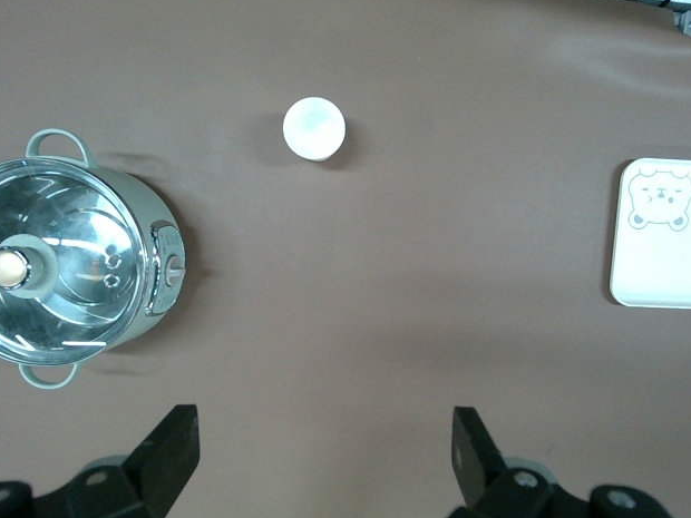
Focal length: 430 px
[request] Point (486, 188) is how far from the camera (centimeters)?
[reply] 63.4 centimeters
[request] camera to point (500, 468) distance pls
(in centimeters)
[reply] 11.3 centimeters
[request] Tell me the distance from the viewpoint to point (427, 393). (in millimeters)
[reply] 653 millimeters
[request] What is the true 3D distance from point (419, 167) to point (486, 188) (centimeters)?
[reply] 10.4 centimeters
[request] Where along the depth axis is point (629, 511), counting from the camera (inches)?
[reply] 3.5 inches
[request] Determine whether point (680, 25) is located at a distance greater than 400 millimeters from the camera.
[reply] yep
